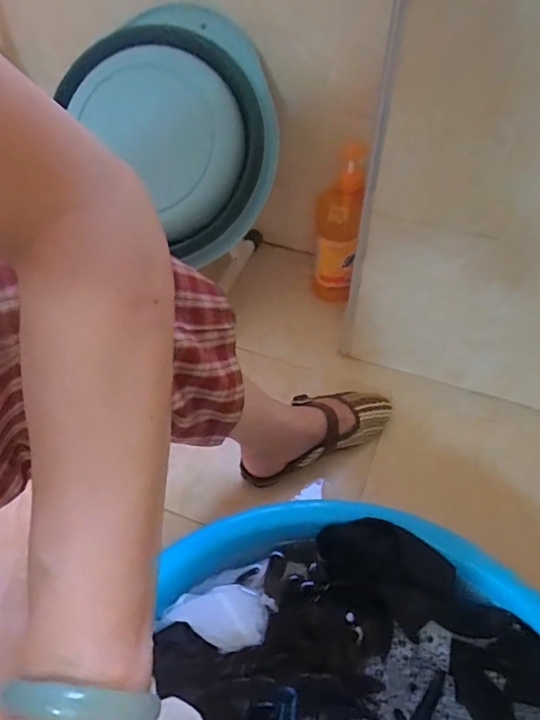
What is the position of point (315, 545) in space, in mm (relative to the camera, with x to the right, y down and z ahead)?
(45, 182, 500)

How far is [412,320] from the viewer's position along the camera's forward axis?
2.442 ft

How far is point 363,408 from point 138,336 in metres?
0.566

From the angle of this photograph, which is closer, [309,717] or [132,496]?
[132,496]

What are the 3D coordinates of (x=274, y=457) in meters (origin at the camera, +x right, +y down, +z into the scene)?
(0.006, 0.130, 0.672)

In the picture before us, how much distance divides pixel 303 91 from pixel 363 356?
0.449 m

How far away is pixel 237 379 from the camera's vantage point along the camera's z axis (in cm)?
56.5

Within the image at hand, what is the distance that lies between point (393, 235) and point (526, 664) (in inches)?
19.18

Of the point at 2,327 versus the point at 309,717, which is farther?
the point at 309,717

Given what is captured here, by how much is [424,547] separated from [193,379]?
27.6cm

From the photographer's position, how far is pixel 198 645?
44.4 cm

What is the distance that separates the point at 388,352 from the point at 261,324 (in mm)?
224

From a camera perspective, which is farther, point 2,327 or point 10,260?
point 2,327

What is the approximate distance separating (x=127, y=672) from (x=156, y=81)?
75.6 centimetres

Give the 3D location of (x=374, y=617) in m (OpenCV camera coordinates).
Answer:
(0.095, 0.234, 0.461)

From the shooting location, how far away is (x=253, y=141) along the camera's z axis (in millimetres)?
664

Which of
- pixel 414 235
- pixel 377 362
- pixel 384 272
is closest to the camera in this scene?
pixel 414 235

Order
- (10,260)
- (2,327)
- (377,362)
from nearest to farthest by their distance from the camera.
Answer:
1. (10,260)
2. (2,327)
3. (377,362)

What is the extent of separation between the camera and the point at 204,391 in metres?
0.528

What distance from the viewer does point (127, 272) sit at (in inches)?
8.83

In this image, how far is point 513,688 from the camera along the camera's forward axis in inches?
17.07

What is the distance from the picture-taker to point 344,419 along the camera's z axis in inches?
27.88

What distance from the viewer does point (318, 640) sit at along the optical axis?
457mm
